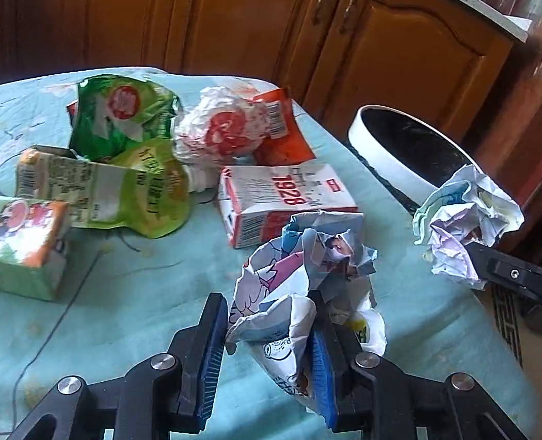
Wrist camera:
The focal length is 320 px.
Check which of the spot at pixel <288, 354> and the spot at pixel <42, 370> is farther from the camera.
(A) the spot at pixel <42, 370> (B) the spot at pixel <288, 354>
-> (A) the spot at pixel <42, 370>
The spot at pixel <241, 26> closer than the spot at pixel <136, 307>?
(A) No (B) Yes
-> (A) No
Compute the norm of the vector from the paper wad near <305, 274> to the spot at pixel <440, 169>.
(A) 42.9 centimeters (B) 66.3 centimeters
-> (A) 42.9 centimeters
